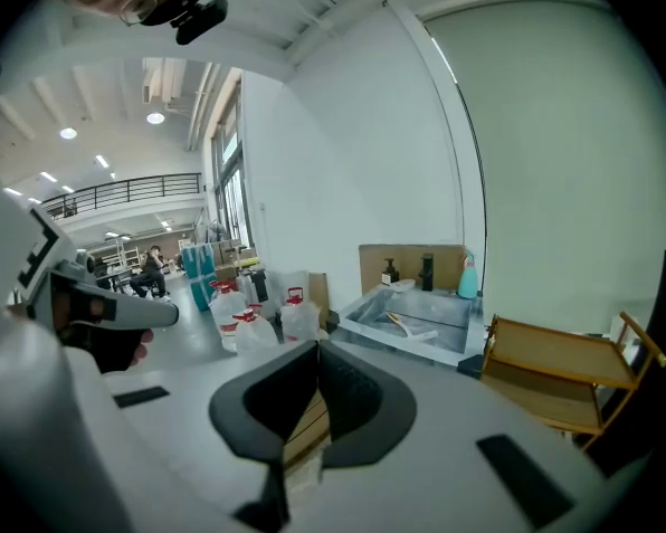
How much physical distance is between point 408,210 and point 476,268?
435mm

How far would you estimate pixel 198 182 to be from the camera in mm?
4598

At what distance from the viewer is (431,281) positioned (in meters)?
0.721

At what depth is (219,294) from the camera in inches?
43.69

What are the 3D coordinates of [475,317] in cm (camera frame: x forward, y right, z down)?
(46.5, 47.8, 17.5)

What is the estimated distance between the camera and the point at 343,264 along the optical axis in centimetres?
121.1

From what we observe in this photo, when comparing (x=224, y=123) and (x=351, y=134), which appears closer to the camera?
(x=351, y=134)

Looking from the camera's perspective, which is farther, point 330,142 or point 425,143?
point 330,142

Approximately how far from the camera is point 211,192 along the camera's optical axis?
430.7 centimetres

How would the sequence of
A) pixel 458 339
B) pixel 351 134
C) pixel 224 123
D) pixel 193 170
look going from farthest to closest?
pixel 193 170
pixel 224 123
pixel 351 134
pixel 458 339

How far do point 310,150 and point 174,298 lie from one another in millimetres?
3401

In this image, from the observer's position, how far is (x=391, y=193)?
2.812ft

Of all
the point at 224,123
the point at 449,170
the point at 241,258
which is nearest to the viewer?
the point at 449,170

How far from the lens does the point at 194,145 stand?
13.456 feet

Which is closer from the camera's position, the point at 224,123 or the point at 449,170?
the point at 449,170

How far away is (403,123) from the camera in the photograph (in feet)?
2.262

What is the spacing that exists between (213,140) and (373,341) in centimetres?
688.5

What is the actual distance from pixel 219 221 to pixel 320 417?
529.2 centimetres

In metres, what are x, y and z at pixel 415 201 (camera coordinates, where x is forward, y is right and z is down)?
(0.787, 0.423, -0.328)

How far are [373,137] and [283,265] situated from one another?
145.5 centimetres

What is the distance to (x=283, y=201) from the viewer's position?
1.547 m

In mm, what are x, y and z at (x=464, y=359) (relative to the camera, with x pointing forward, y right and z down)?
(328, 321, 227)

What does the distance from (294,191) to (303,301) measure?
3.147 feet
